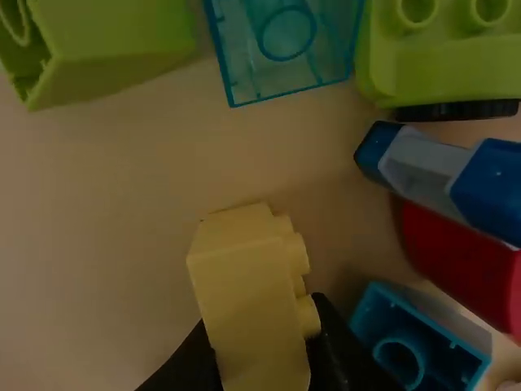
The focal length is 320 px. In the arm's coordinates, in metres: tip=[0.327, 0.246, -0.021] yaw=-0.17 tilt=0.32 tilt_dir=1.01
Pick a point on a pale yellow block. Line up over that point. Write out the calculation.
Pale yellow block: pixel (248, 285)
Spot straight below the gripper: (269, 313)
Gap right in the picture ~ -0.008 m
Gap up in the picture ~ 0.022 m
Picture right, in the arm's axes = (cos(yaw), sin(yaw)) = (cos(-0.17), sin(-0.17)) = (0.986, -0.169)
Picture up, in the arm's axes = (-sin(yaw), cos(yaw)) = (0.169, 0.986)
Move = gap right * picture right + gap up * picture up = -0.008 * (0.986, -0.169) + 0.022 * (0.169, 0.986) = (-0.004, 0.023) m
Target = tip + move = (0.327, 0.246) + (-0.004, 0.023) = (0.323, 0.269) m
Length of the move = sqrt((-0.004)**2 + 0.023**2) = 0.023 m
Lined up before the move (within 0.02 m)? 0.023 >= 0.02, so no
